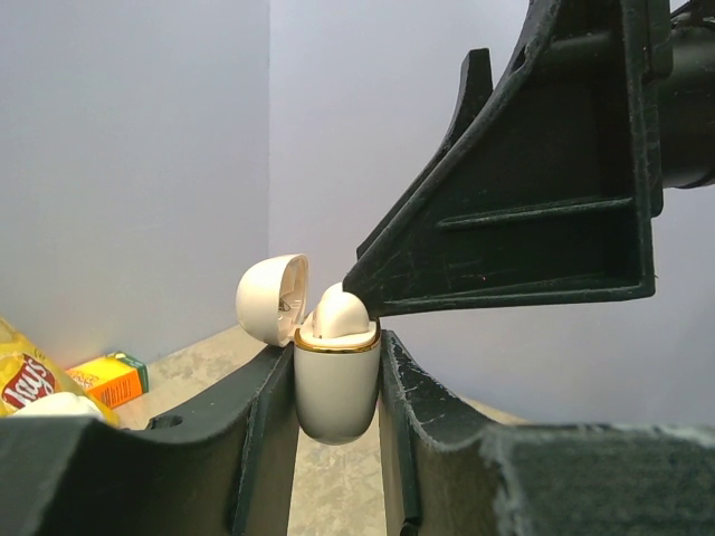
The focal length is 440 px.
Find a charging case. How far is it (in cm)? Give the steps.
Pixel: (336, 354)
Edge pixels: (271, 259), (369, 424)
Size in the image = sqrt((369 - 271)^2 + (424 - 259)^2) = 192 px
True size: about 5.0 cm
Depth = focal length * true size / size in the image = 440 * 5.0 / 192 = 11.5 cm
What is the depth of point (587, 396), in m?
0.670
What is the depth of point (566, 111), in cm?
11.2
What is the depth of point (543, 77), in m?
0.108
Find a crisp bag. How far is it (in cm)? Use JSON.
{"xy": [30, 376], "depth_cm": 46.1}
